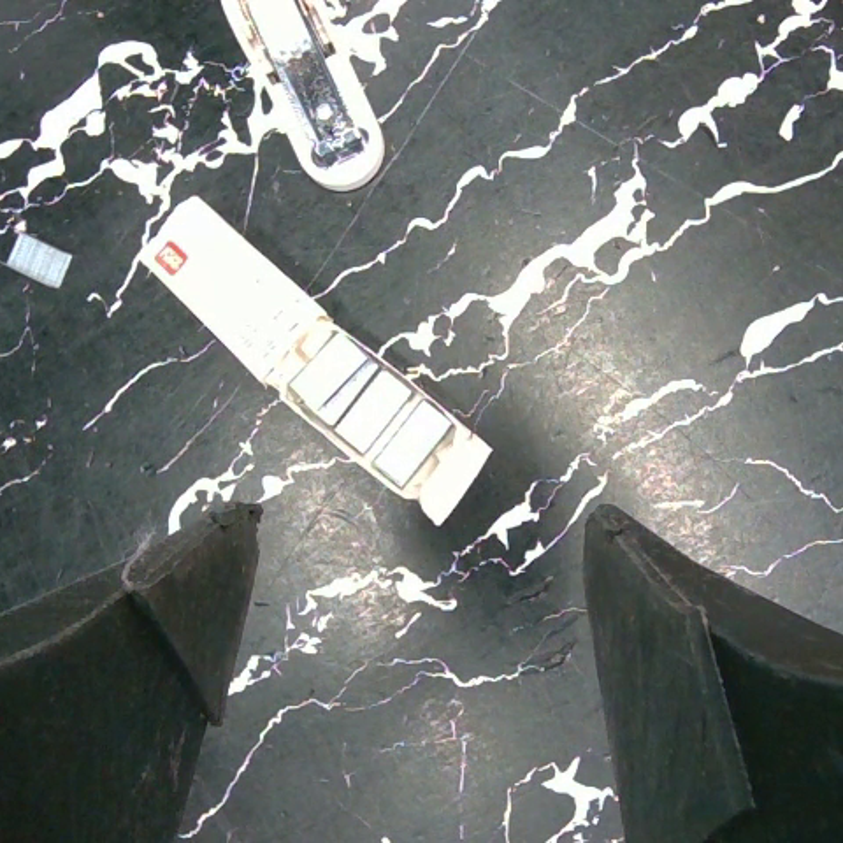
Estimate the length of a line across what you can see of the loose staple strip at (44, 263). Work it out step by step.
True size: about 2.0 cm
Edges: (13, 248), (63, 273)
Size in pixels = sqrt((63 - 13)^2 + (273 - 248)^2) = 56 px
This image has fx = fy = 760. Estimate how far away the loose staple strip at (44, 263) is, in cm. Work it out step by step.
Distance = focal length * true size / size in pixels = 760 * 2.0 / 56 = 27.1 cm
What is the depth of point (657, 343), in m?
0.240
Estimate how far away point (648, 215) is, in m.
0.239
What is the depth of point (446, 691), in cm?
24.8
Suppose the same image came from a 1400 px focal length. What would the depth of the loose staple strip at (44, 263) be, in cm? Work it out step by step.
Distance = focal length * true size / size in pixels = 1400 * 2.0 / 56 = 50.0 cm
